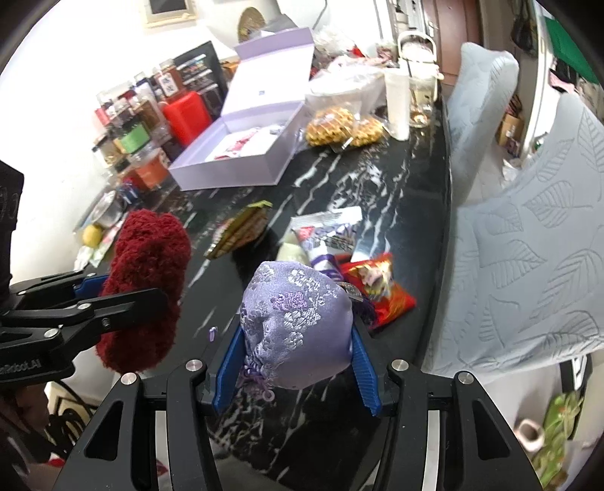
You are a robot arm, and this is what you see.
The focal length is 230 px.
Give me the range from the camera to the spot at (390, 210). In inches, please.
10.5 in
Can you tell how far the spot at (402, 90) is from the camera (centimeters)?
27.0 cm
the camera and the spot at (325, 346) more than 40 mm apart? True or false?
True
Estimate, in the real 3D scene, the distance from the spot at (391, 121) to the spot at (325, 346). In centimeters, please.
40.0 cm
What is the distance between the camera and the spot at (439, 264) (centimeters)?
21.7 cm
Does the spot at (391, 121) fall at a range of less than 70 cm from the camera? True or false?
True
